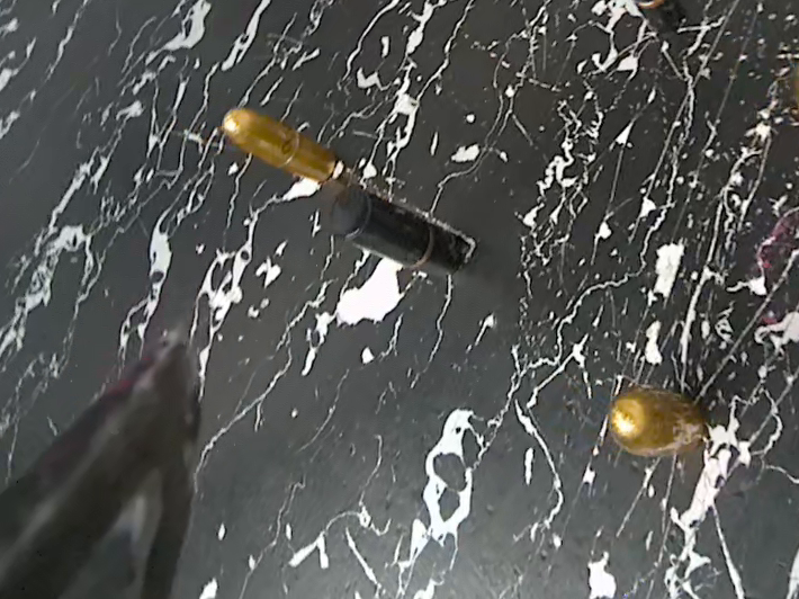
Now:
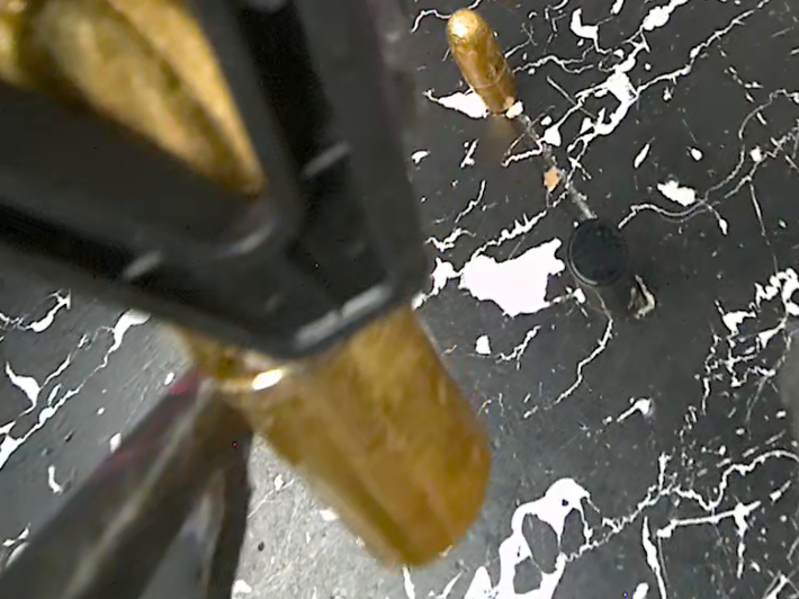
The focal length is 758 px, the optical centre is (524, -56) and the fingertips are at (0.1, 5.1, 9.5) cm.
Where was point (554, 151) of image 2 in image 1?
[374, 181]
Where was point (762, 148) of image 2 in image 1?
[512, 84]
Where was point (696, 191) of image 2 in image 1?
[478, 144]
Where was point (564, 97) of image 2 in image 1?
[369, 138]
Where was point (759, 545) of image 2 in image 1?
[596, 365]
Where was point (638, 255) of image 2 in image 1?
[453, 215]
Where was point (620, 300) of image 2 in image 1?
[446, 255]
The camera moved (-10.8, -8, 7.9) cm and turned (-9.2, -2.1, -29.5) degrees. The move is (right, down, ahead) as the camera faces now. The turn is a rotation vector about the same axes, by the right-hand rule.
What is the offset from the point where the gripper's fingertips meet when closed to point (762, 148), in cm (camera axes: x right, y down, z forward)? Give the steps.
Match in image 1: (512, 84)
Lens distortion: small
Corrected for the turn = (512, 84) rotated by (9.2, 2.1, 29.5) degrees = (503, -51)
Parallax in x = 503 - 762 = -259 px
Pixels from centre = 503 - 524 = -21 px
Depth = (focal length · move right - pixels from centre · move ahead) / parallax = (758 · (-10.8) - (-21) · 7.9) / (-259) = (-8186.4 - (-165.9)) / (-259) = -8020.5 / (-259) = 31.0 cm
Right of the camera ≈ 9.8 cm
Down from the camera ≈ 7.8 cm
Offset = (right, down, depth) - fingertips = (9.8, 7.8, 31.0) - (0.1, 5.1, 9.5) = (9.7, 2.7, 21.5) cm
Would the fingertips close on that exact spot? no
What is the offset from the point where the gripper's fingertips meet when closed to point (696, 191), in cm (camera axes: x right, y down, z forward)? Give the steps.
Match in image 1: (478, 144)
Lens distortion: small
Corrected for the turn = (478, 144) rotated by (9.2, 2.1, 29.5) degrees = (446, -17)
Parallax in x = 446 - 696 = -250 px
Pixels from centre = 446 - 524 = -78 px
Depth = (focal length · move right - pixels from centre · move ahead) / parallax = (758 · (-10.8) - (-78) · 7.9) / (-250) = (-8186.4 - (-616.2)) / (-250) = -7570.2 / (-250) = 30.3 cm
Right of the camera ≈ 6.9 cm
Down from the camera ≈ 9.2 cm
Offset = (right, down, depth) - fingertips = (6.9, 9.2, 30.3) - (0.1, 5.1, 9.5) = (6.8, 4.1, 20.8) cm
Would the fingertips close on that exact spot? no
